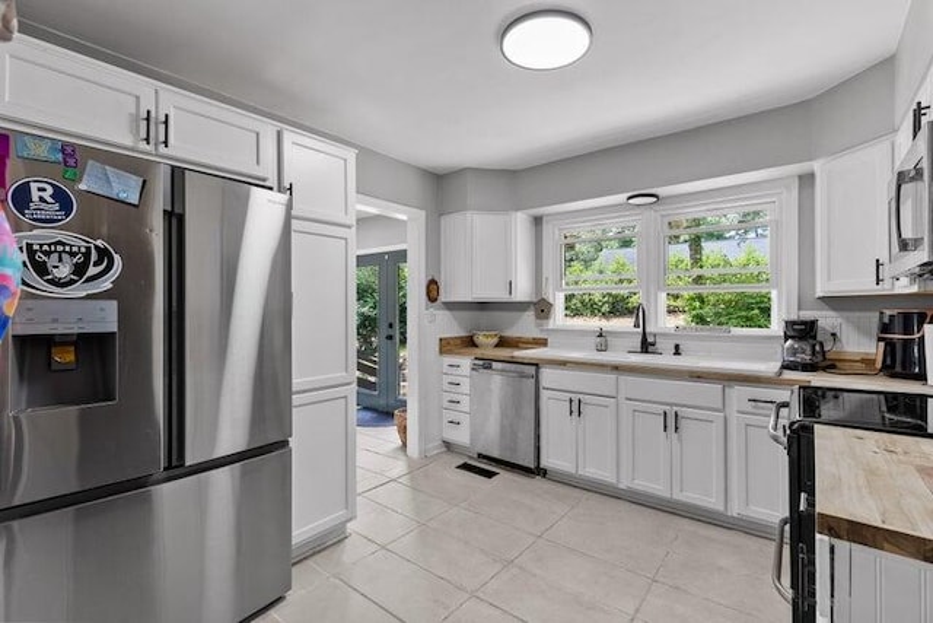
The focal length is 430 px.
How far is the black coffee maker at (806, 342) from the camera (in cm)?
265.6
